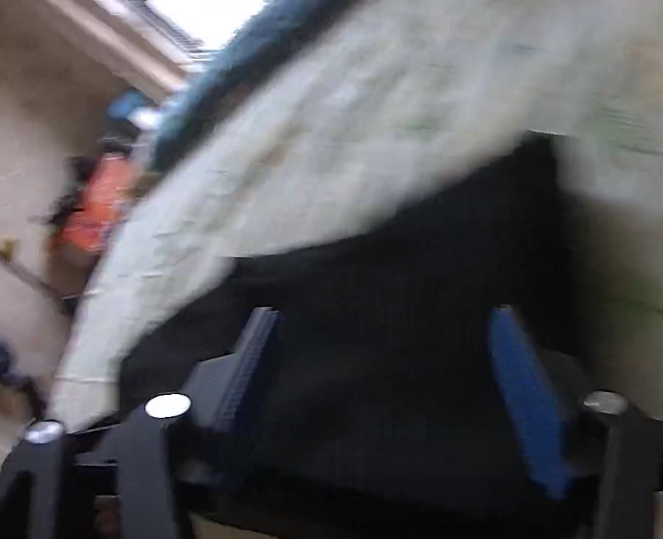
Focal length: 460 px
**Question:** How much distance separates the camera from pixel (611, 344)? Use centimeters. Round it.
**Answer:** approximately 14 centimeters

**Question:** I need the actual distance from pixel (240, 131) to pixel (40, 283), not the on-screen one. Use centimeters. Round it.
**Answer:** approximately 178 centimeters

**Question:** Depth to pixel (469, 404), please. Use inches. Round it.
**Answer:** approximately 6 inches

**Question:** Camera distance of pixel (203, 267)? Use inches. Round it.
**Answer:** approximately 22 inches

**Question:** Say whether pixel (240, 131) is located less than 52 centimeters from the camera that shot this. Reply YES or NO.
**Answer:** NO

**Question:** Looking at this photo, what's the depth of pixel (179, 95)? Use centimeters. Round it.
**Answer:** approximately 124 centimeters

